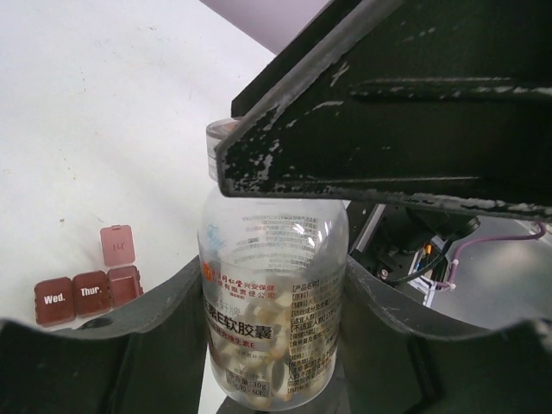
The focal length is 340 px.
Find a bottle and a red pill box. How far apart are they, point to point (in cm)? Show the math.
Bottle: pixel (272, 254), depth ≈ 9.5 cm
Red pill box: pixel (54, 304), depth ≈ 29.3 cm
Difference across the image ≈ 20.7 cm
Depth difference = 29.3 - 9.5 = 19.8 cm
Distance = √(difference across the image² + depth difference²) = √(20.7² + 19.8²) = 28.6 cm
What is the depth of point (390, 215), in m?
0.505
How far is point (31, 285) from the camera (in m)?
0.313
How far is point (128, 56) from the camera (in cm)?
53.6
